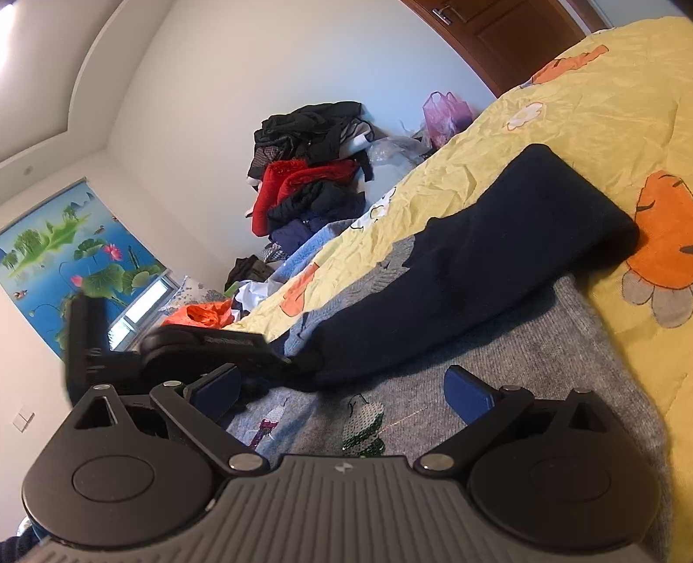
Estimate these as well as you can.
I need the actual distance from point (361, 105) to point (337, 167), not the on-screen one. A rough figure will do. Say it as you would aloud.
sixty-four centimetres
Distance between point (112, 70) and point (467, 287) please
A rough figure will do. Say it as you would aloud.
three hundred twenty-two centimetres
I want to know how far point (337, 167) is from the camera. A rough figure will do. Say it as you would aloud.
one hundred seventy centimetres
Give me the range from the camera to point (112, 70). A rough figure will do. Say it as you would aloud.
one hundred seventy-nine centimetres
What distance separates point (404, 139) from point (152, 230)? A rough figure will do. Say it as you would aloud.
two hundred thirty centimetres
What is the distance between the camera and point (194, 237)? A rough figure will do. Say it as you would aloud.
two hundred eighty-six centimetres
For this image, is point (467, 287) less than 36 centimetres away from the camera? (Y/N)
Y
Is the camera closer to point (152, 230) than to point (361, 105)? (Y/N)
N
